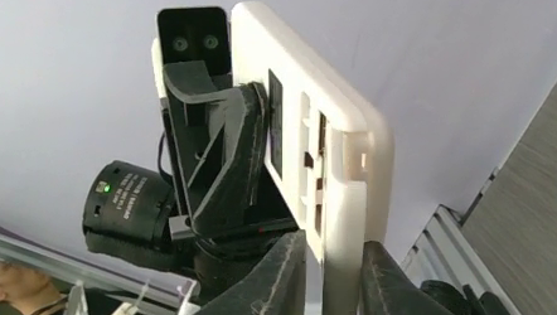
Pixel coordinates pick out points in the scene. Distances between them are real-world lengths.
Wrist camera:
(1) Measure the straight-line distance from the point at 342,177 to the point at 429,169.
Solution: 25.4 inches
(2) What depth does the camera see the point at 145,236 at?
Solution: 13.4 inches
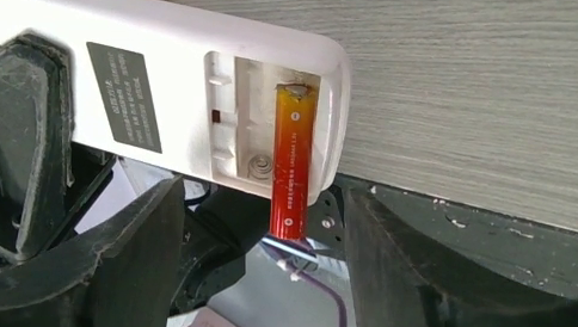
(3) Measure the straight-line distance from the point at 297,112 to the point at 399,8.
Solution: 7.5 inches
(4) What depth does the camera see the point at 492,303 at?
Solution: 2.7 inches
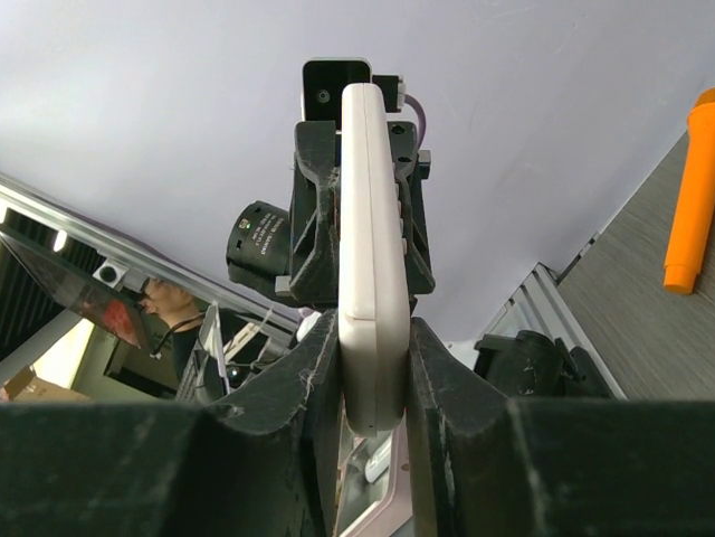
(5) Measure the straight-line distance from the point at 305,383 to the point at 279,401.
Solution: 0.4 inches
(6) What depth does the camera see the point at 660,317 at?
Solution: 18.5 inches
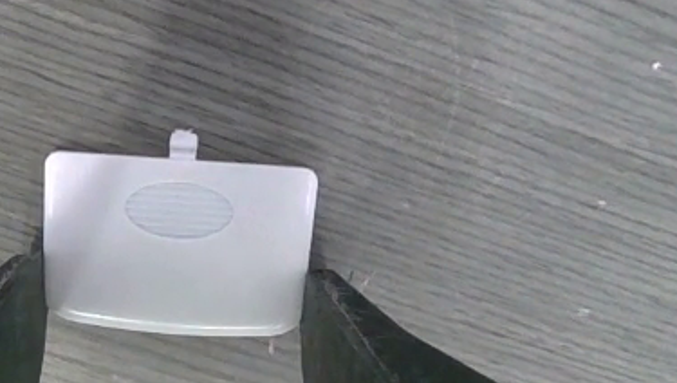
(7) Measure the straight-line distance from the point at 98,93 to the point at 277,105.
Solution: 1.2 inches
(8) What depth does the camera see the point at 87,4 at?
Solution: 4.9 inches
